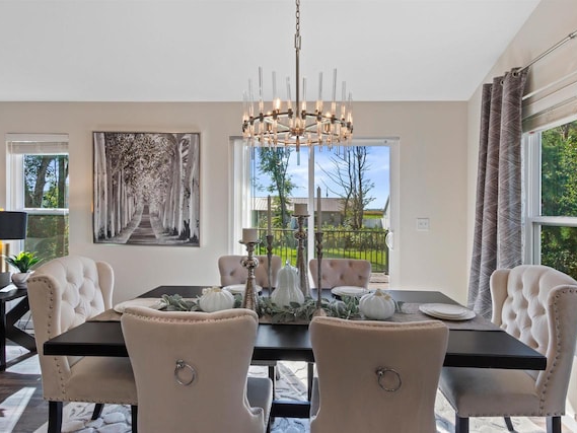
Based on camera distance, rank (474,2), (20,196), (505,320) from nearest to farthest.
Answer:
(505,320)
(474,2)
(20,196)

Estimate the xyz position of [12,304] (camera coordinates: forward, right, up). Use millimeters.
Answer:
(3140, -2373, -760)

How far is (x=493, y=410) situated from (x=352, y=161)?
2334mm

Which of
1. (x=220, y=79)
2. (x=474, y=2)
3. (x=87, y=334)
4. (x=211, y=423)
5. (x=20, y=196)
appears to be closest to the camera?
(x=211, y=423)

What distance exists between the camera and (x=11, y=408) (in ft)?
7.20

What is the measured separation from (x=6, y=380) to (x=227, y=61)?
2.83m

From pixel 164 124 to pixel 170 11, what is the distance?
1.16 meters

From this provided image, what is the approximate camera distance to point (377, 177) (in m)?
3.37

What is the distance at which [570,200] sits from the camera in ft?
6.99

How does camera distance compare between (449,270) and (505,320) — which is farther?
(449,270)

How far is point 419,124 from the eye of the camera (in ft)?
10.7

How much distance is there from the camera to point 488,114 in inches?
105

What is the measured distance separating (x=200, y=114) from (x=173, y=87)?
0.32 m

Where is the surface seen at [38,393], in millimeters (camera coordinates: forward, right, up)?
(2360, -1622, -1150)

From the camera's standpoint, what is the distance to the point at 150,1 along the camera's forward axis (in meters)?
2.38

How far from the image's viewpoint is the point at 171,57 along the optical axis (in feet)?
9.40

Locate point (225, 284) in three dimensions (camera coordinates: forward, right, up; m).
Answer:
(2.58, -0.45, -0.49)

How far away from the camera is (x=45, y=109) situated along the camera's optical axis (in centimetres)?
349

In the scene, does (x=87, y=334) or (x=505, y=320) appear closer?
(x=87, y=334)

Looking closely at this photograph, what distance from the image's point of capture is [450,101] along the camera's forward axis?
3.22 meters

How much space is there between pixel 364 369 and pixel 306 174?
8.21ft

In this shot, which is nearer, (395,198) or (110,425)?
(110,425)

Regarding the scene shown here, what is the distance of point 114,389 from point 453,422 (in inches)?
71.8
